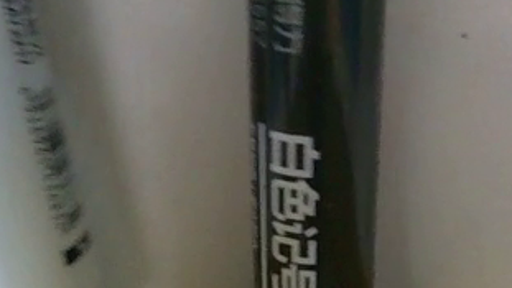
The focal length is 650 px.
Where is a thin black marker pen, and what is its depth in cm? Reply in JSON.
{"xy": [316, 71], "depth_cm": 6.4}
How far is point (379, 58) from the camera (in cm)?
6.8
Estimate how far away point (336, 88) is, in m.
0.07
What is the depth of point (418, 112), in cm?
8.1
